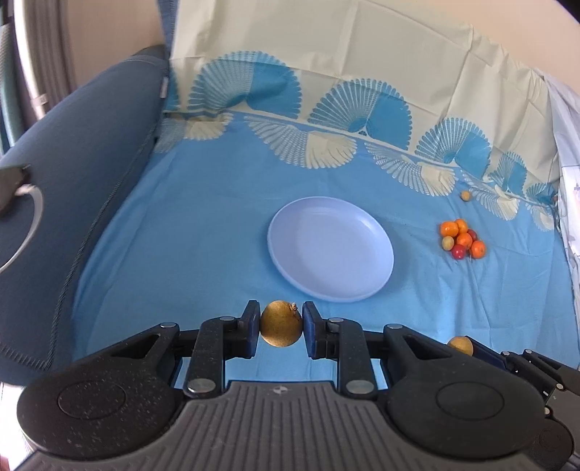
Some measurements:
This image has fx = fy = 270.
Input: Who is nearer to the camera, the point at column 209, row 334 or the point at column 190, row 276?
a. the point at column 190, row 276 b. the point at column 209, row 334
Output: b.
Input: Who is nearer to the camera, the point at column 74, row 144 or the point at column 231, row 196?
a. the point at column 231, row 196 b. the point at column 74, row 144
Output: b.
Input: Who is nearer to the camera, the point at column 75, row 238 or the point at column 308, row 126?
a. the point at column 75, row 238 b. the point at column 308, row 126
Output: a.
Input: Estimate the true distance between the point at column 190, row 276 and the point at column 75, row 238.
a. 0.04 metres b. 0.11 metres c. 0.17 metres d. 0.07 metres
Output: c.
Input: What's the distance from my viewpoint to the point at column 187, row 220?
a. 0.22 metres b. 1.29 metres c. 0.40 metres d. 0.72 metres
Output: c.
